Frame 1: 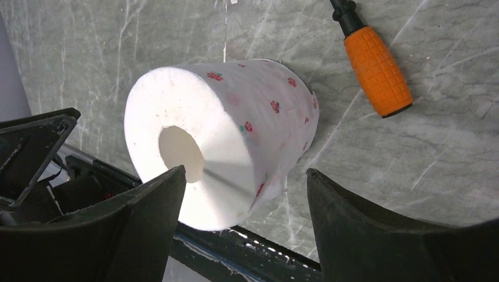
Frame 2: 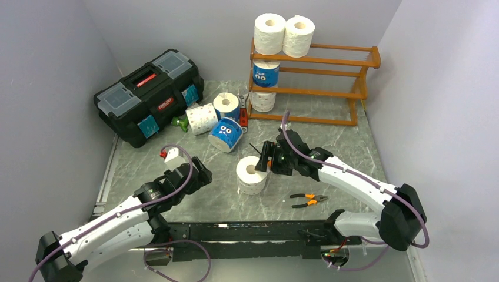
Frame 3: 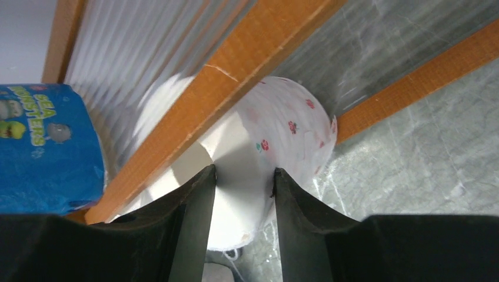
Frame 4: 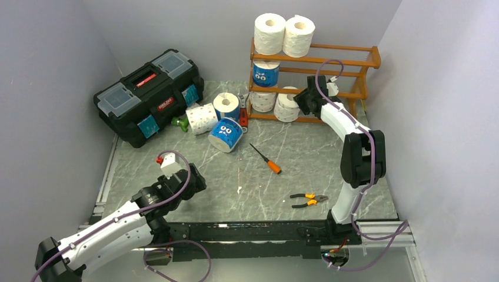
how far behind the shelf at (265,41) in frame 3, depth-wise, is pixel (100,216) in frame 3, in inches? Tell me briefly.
5.2 in farther.
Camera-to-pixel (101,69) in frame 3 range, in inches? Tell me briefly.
Roughly 7.1 in.
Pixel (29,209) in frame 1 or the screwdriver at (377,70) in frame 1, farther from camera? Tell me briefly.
Pixel (29,209) in frame 1.
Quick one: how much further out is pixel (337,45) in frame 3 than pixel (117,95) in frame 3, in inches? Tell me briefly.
Something like 2.1 in.
